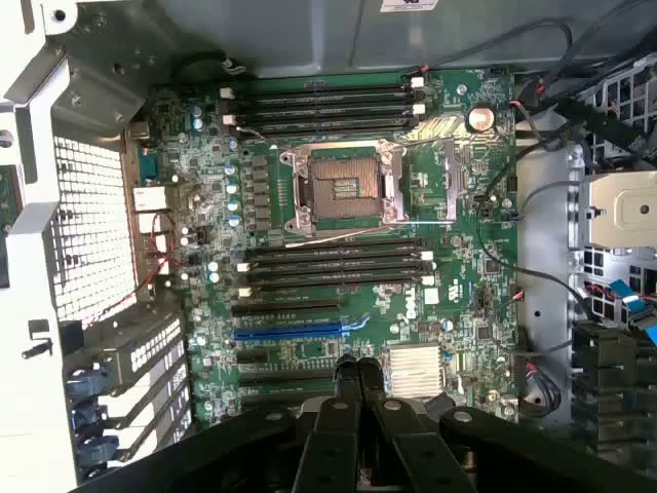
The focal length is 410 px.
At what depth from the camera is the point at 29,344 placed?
0.190 metres

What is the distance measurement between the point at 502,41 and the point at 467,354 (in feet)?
0.803

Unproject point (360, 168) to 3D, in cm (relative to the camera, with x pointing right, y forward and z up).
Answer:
(2.7, 32.9, 6.7)

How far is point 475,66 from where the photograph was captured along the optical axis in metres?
0.319

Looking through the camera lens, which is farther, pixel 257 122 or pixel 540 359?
pixel 540 359

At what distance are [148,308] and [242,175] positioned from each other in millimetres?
129

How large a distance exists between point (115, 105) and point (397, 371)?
28.9 centimetres

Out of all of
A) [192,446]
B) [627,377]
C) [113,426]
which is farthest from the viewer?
[627,377]

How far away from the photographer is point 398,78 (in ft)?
1.045

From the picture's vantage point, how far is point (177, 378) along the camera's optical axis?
323 mm

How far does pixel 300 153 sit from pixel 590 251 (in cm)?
25.2

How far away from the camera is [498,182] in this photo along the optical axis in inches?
12.78

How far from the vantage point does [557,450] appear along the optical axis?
3.33 inches

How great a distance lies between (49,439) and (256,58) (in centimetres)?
26.4

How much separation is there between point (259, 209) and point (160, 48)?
0.130m

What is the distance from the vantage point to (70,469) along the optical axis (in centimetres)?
19.7

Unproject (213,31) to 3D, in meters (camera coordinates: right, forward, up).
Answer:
(-0.070, 0.243, 0.133)

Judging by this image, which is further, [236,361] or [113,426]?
[236,361]

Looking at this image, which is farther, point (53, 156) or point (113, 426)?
point (113, 426)

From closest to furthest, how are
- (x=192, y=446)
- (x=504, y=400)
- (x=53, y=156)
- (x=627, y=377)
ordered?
(x=192, y=446) < (x=53, y=156) < (x=627, y=377) < (x=504, y=400)

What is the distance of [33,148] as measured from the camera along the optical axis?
7.72 inches

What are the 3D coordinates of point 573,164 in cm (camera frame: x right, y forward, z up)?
(20.6, 33.7, 7.2)

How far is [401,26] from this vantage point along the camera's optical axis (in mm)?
245
